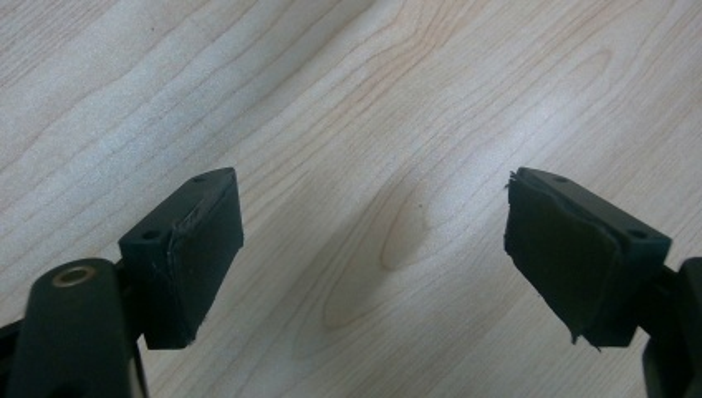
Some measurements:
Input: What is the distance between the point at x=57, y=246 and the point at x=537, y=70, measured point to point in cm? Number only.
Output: 18.4
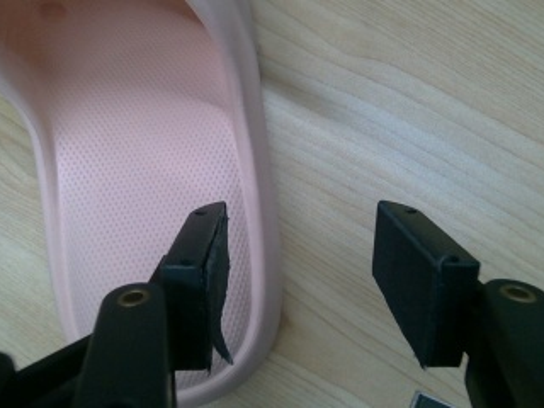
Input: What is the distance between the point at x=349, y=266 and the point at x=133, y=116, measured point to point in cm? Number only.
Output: 11.0
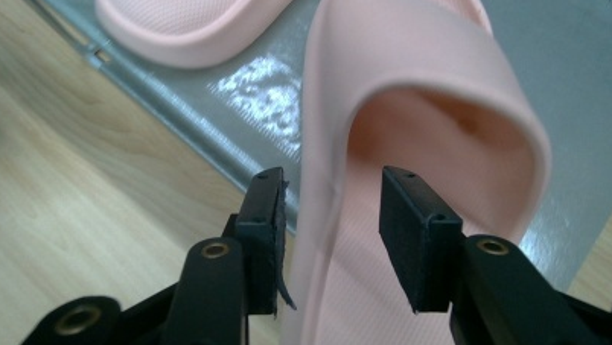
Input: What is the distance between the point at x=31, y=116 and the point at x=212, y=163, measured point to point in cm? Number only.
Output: 21.2
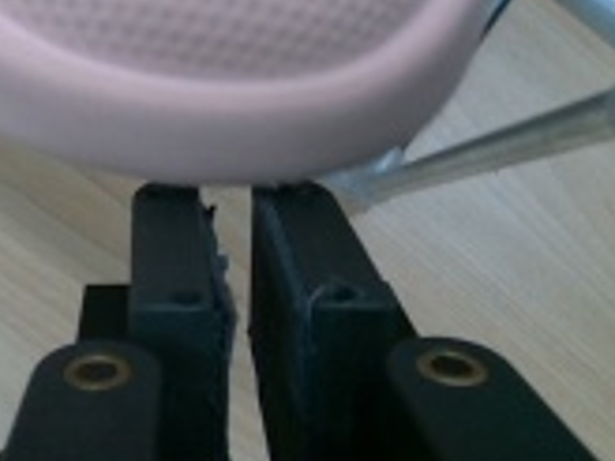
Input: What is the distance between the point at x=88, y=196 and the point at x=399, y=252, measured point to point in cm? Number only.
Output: 12.2
